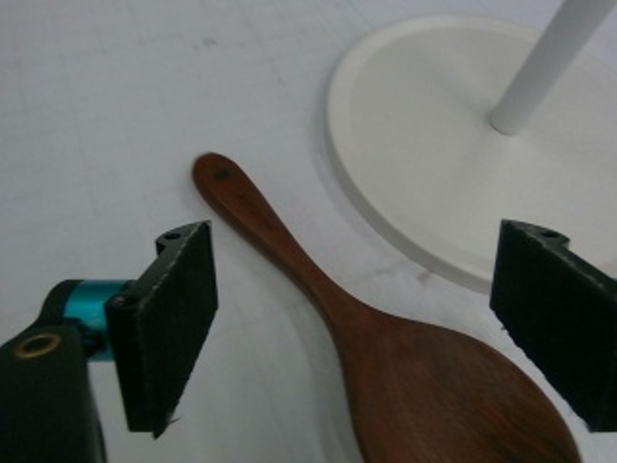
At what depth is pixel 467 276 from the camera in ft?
0.617

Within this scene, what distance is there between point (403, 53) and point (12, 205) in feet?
0.749

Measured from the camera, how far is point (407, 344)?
0.163 metres

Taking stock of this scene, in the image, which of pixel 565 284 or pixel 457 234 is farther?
pixel 457 234

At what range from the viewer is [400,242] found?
19.7 centimetres

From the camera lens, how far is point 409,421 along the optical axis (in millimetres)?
149

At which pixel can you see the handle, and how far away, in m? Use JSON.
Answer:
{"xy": [253, 215], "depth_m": 0.190}

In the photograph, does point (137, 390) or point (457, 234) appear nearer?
point (137, 390)

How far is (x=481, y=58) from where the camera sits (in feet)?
0.848

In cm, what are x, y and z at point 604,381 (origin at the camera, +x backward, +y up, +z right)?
(-7.0, -2.5, 5.0)

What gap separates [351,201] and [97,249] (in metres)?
0.122

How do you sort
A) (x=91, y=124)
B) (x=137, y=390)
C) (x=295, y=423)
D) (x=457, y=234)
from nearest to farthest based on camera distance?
(x=137, y=390) → (x=295, y=423) → (x=457, y=234) → (x=91, y=124)

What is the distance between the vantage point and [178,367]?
7.8 cm

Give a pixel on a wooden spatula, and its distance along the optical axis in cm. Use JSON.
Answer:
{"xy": [403, 377], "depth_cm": 15.6}

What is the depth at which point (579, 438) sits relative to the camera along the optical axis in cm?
16.4

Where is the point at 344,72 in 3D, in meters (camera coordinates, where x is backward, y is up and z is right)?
(-0.243, 0.093, 0.021)

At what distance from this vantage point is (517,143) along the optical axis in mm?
223

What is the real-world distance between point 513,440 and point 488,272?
2.58 inches

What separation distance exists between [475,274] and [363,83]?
0.410 ft
